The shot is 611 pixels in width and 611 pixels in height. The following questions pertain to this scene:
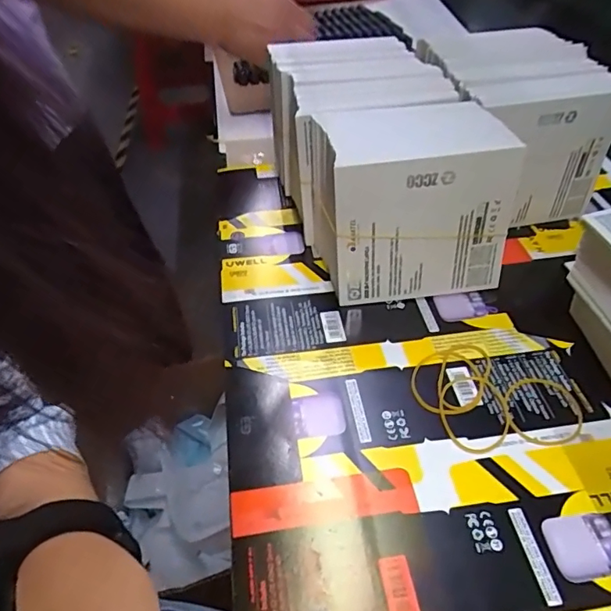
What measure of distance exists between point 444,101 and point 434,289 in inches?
5.42

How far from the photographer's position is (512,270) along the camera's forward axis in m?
0.48

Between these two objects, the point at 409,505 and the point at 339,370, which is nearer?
the point at 409,505

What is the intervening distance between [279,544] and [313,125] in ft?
0.90

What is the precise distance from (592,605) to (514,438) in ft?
0.29

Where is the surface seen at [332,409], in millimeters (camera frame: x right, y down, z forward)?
(17, 65, 318)

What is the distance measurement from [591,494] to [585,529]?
0.83 inches

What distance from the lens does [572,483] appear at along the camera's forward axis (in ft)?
0.92

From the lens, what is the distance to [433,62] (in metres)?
0.43

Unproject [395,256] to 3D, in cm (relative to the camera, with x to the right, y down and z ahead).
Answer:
(6.4, -3.5, 36.3)

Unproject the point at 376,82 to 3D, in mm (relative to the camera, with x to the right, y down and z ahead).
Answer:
(56, -177, 404)

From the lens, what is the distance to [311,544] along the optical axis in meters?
0.26

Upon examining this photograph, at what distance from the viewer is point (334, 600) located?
24.3 cm

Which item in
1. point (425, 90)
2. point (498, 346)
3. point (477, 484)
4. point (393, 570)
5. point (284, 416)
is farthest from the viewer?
point (425, 90)

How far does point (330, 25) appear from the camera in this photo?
0.87 metres

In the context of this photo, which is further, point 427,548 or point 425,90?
point 425,90

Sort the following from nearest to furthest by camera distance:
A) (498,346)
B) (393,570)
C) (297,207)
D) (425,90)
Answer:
1. (393,570)
2. (498,346)
3. (425,90)
4. (297,207)

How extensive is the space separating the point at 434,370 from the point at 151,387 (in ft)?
2.22

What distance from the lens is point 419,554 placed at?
0.26m

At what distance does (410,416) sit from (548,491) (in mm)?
83

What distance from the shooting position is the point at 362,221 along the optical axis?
1.116 feet

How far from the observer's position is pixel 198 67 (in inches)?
29.60

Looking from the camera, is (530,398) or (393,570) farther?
(530,398)
